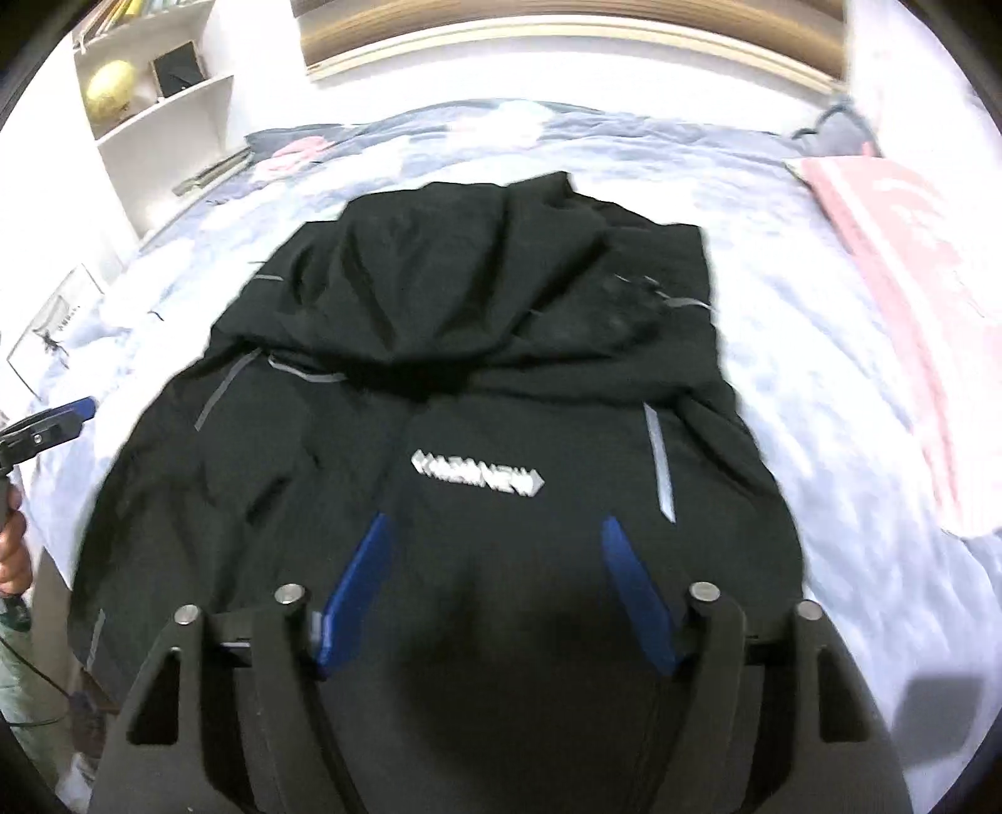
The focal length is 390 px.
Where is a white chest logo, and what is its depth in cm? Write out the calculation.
Position in the image: (478, 480)
Opposite edges: (411, 462), (543, 485)
Size in pixels = sqrt((543 - 411)^2 + (485 - 462)^2) = 134 px
Real size: about 8.0 cm
Depth = focal length * real size / size in pixels = 390 * 8.0 / 134 = 23.3 cm
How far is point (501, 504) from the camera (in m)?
0.207
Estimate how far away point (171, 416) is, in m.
0.262
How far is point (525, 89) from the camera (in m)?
0.676
